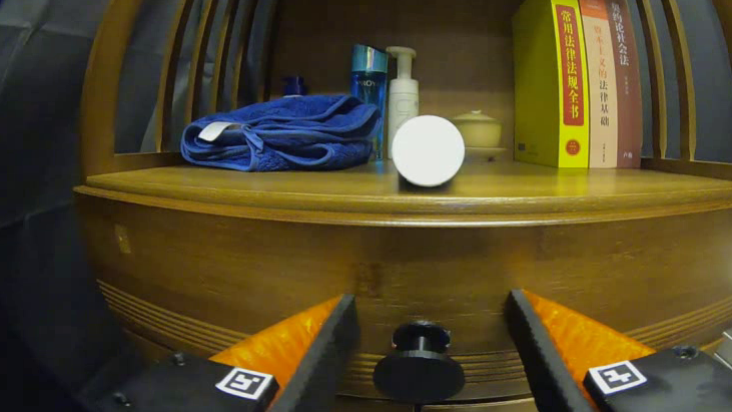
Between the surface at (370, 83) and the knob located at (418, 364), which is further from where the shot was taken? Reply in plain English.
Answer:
Probably the surface at (370, 83).
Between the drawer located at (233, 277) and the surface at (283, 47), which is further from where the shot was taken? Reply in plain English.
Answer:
Probably the surface at (283, 47).
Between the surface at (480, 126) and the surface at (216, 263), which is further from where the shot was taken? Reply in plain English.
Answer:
Probably the surface at (480, 126).
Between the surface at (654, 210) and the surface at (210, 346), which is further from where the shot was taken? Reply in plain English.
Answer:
Probably the surface at (210, 346).
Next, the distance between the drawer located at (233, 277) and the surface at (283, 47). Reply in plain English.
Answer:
About 18.9 inches apart.
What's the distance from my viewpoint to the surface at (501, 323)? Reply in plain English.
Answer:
5.9 inches from the camera.
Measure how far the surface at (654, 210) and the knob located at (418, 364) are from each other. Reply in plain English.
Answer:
approx 5.8 inches
